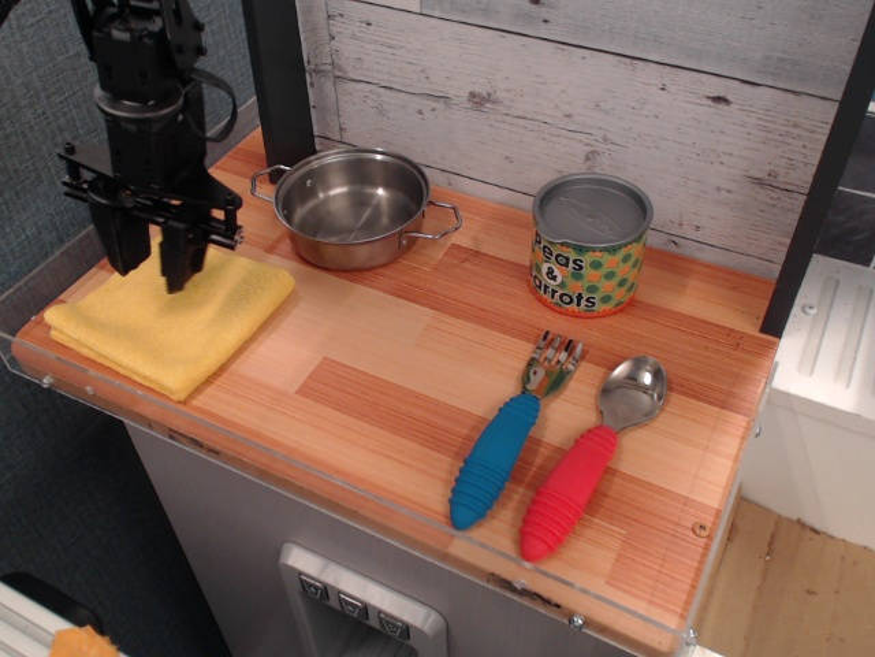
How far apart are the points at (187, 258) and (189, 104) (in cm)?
7.9
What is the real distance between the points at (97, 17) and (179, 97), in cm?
4.9
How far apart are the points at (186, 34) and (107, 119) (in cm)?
5.7
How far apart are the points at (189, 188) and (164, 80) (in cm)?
5.7
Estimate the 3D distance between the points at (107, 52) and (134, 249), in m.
0.13
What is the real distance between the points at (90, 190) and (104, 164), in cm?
1.7
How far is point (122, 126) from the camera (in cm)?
39.9
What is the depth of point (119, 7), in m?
0.39
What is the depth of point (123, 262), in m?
0.46
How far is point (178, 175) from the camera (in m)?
0.43
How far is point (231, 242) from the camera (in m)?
0.43
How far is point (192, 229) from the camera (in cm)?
43.2
